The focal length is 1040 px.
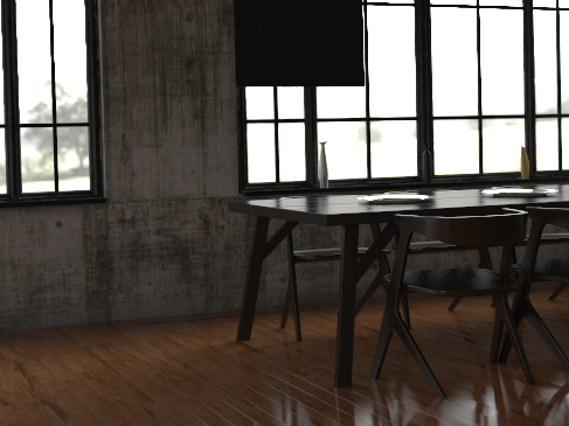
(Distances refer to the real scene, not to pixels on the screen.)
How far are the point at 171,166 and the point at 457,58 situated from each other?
298 cm

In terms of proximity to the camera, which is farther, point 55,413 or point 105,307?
point 105,307

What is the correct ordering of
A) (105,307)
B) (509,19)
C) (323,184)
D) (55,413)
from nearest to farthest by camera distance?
(55,413) → (105,307) → (323,184) → (509,19)

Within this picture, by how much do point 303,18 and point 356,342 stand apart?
10.0ft

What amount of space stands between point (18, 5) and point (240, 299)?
9.90 feet

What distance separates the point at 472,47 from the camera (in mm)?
9688

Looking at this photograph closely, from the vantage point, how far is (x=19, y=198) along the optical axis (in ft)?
26.5

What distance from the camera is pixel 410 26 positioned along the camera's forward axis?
9.42 m

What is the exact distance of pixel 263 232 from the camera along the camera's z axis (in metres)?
7.38

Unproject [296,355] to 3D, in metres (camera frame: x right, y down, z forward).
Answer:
(0.08, 0.94, 6.92)

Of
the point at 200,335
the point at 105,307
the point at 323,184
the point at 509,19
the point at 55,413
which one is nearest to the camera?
the point at 55,413

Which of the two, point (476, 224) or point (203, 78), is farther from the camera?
point (203, 78)

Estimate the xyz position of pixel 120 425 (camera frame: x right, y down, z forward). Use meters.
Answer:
(-0.83, 1.08, 5.30)

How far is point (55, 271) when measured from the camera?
8.15m

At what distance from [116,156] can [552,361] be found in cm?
374

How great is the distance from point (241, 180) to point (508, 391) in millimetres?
3601

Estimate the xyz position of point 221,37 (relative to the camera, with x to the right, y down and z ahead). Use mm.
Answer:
(-527, -1465, 8587)

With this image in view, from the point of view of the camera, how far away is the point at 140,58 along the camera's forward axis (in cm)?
833

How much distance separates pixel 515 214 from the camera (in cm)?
580

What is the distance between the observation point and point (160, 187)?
845 centimetres

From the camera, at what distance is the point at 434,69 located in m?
9.54

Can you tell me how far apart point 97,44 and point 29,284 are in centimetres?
198

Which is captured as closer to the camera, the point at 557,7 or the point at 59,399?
the point at 59,399
